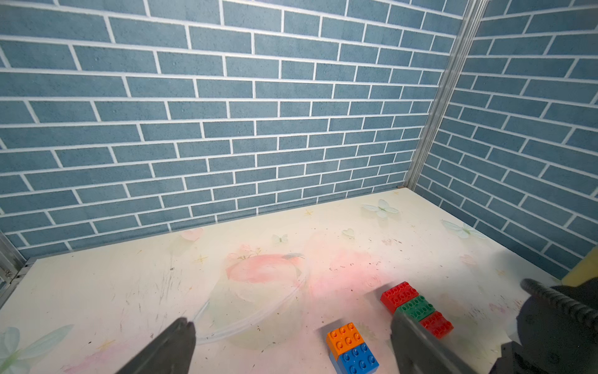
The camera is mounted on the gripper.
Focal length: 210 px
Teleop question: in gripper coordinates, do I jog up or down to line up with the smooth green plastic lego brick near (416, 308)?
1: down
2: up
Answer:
1
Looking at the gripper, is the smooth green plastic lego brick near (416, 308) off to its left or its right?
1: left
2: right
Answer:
2
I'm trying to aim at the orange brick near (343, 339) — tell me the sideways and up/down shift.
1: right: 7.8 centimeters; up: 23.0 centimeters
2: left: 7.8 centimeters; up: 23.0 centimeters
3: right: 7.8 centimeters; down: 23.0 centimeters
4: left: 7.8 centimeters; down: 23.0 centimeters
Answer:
3
